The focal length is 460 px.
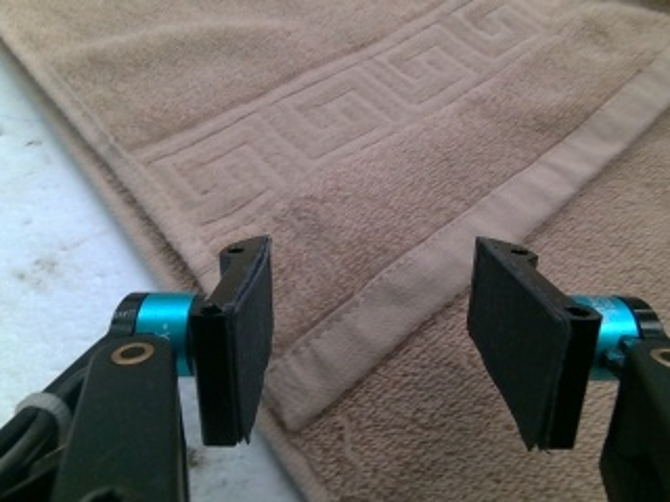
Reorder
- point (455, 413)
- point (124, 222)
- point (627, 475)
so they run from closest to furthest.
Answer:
point (627, 475), point (455, 413), point (124, 222)

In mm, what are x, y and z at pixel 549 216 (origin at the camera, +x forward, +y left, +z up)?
(151, -71, 11)

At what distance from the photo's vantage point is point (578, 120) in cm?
17.8

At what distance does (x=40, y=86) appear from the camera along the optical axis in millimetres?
171

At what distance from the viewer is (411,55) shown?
196 millimetres

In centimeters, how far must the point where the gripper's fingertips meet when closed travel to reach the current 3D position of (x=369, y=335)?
1.8

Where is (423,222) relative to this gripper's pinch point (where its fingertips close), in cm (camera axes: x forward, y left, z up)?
(3.2, -2.0, 1.7)

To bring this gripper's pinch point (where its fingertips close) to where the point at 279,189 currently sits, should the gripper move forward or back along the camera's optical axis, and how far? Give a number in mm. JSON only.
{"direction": "forward", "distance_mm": 36}

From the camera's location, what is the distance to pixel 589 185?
0.160 meters

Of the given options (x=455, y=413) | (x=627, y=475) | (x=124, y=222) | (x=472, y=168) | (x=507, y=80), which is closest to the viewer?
(x=627, y=475)

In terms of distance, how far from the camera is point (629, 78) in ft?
0.635

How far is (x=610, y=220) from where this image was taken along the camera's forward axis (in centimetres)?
15.2

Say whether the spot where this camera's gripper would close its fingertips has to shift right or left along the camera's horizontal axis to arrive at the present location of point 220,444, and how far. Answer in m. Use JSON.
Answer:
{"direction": "left", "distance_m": 0.026}

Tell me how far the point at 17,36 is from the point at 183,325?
16.9 centimetres

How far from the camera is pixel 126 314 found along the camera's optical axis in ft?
0.257

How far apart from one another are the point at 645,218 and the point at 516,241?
4.9cm

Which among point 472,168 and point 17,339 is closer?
point 17,339

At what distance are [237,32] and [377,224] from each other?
0.356ft

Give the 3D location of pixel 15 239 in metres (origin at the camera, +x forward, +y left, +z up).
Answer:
(0.133, 0.095, 0.003)

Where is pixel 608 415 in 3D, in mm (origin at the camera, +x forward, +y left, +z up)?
(103, -62, -37)

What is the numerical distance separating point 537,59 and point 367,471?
0.183 meters

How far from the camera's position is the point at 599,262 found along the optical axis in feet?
0.464

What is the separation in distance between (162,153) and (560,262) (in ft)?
0.441

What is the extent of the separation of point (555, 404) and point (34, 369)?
11.7 cm

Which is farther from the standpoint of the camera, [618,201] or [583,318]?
[618,201]

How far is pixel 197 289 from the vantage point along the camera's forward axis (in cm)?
12.7

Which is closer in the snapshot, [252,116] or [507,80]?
[252,116]
